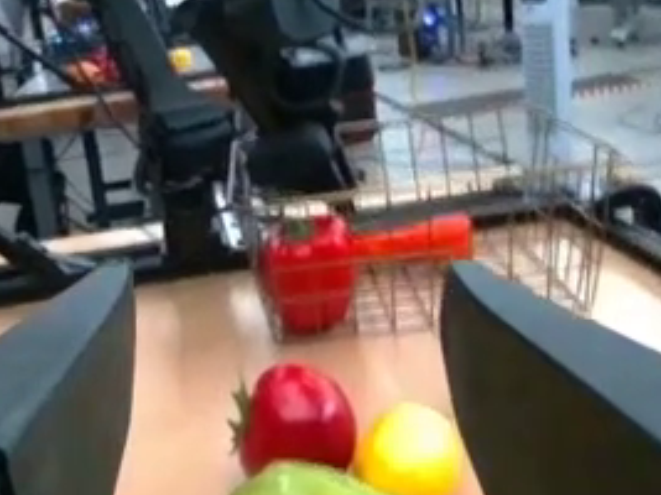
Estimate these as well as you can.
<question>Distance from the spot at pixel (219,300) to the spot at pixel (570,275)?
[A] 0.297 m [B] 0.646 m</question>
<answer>[A]</answer>
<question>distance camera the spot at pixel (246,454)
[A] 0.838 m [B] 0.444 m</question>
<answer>[B]</answer>
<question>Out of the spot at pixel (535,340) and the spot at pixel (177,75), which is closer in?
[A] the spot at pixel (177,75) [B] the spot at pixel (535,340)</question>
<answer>[B]</answer>
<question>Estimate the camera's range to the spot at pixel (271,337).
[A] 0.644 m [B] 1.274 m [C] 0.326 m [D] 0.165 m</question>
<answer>[A]</answer>
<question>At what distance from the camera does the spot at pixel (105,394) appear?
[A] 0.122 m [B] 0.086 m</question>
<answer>[B]</answer>
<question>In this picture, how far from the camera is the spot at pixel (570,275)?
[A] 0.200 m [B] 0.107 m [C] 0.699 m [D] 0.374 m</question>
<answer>[C]</answer>
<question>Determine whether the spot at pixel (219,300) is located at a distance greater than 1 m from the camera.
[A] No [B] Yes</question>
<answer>[A]</answer>
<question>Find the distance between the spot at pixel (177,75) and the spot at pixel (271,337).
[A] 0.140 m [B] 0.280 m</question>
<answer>[B]</answer>
